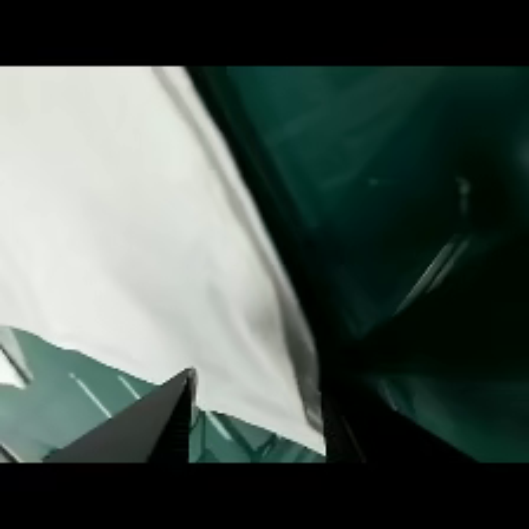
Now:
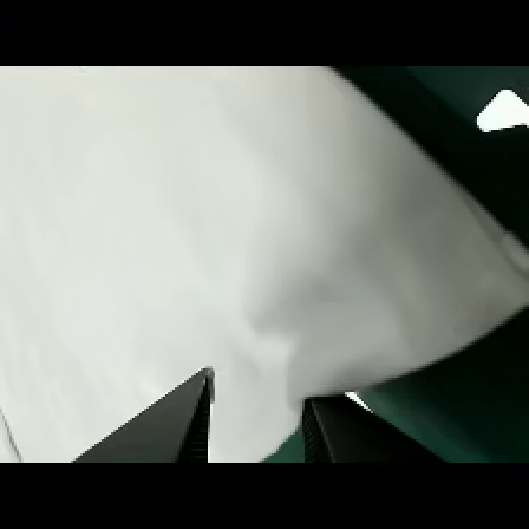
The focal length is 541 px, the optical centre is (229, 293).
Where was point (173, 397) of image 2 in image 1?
on the gripper
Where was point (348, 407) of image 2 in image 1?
on the gripper
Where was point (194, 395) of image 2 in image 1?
on the gripper
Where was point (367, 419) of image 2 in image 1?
on the gripper
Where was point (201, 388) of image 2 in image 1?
on the gripper
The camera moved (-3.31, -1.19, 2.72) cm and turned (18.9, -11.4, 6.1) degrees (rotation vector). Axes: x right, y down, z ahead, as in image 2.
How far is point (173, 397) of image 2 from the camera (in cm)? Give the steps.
Same point in image 1: it moves with the camera, so can't triangulate
Depth by eye ≈ 14.1 cm
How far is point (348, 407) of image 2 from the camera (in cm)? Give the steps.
Same point in image 1: it moves with the camera, so can't triangulate
Depth by eye ≈ 13.2 cm
